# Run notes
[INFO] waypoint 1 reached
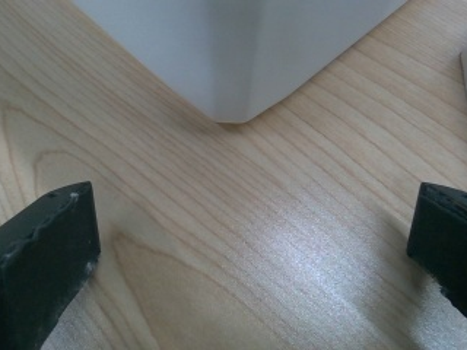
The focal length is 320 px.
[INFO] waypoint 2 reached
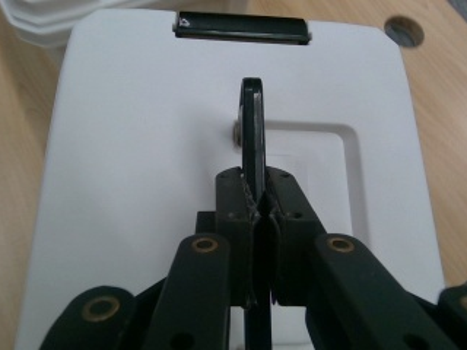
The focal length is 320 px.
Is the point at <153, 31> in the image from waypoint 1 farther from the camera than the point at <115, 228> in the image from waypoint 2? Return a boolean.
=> false
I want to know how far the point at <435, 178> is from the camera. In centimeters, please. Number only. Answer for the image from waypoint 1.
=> 11.0
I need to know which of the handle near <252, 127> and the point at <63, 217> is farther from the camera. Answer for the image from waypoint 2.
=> point at <63, 217>
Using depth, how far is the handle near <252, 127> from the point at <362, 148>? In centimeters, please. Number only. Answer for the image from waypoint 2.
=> 9.3
